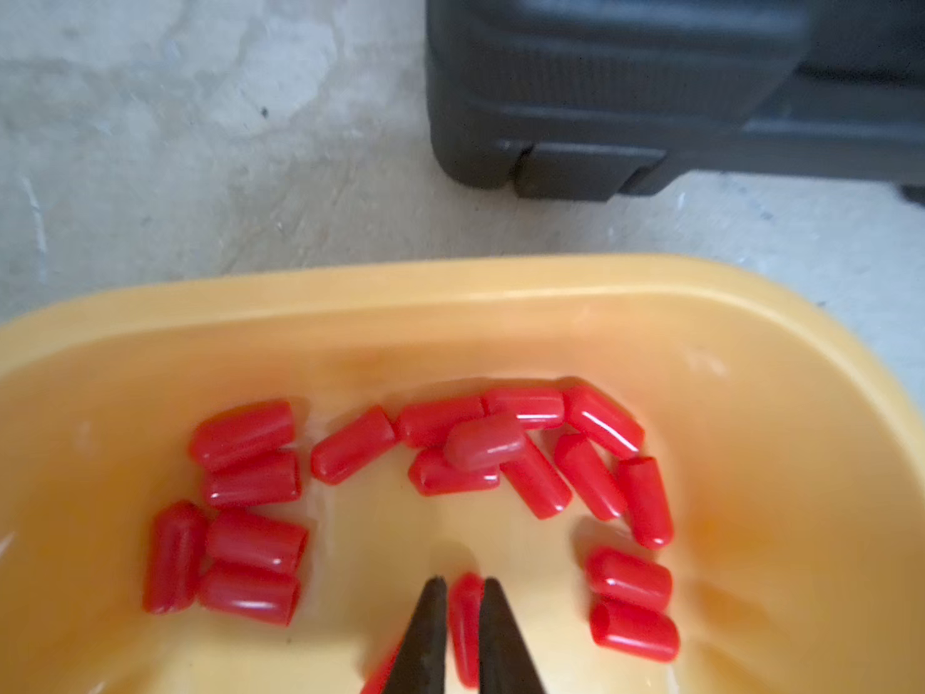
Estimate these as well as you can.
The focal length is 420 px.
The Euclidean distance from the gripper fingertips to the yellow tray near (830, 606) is 6.8 centimetres.
